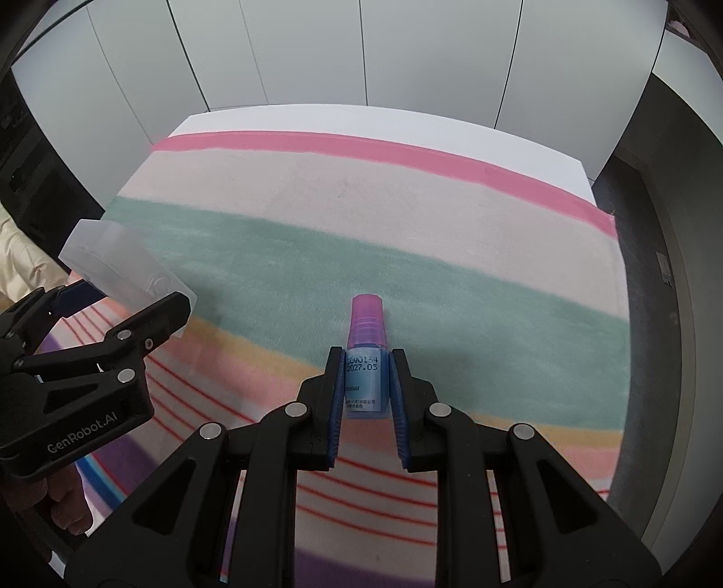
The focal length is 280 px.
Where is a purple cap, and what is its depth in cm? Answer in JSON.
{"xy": [367, 315], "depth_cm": 12.8}
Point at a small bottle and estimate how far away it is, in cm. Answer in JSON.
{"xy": [367, 356], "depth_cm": 10.9}
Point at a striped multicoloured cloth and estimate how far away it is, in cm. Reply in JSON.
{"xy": [498, 274], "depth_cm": 16.5}
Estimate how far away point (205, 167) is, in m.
0.23
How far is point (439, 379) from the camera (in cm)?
14.0
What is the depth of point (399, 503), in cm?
11.1
